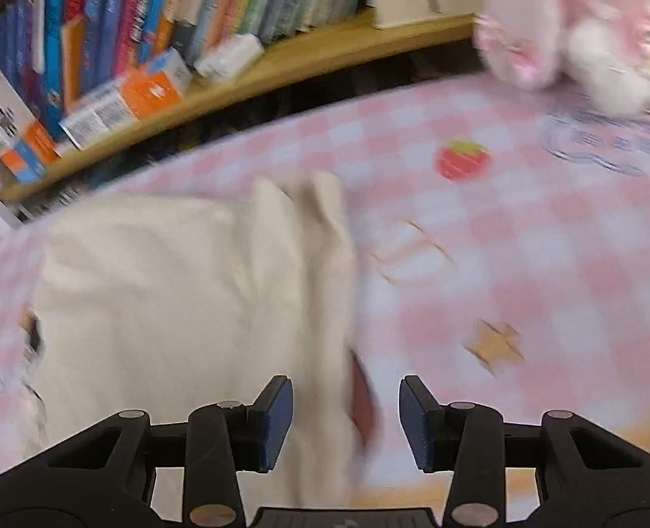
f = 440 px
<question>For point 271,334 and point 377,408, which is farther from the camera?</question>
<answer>Farther: point 271,334</answer>
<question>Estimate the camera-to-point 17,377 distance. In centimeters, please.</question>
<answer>Point 17,377 sits about 32.9 centimetres away.</answer>
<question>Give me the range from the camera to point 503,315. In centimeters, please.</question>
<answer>About 22.2 centimetres from the camera.</answer>
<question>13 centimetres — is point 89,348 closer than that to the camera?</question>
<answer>No.</answer>
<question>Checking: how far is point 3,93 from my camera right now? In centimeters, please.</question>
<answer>39.2 centimetres from the camera.</answer>
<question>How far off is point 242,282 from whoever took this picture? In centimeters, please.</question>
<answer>29.4 centimetres or so.</answer>
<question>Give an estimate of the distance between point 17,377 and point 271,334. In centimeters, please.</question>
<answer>~26.6 centimetres</answer>
